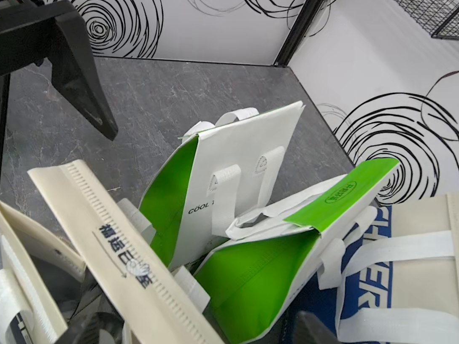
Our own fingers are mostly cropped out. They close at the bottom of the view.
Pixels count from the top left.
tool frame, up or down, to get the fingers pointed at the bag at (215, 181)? Down
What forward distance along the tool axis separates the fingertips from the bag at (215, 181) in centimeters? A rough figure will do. Roughly 16 cm
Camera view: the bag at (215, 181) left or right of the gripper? Right
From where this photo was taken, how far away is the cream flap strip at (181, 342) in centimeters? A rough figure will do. Roughly 12 cm
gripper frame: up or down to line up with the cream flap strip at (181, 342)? Down
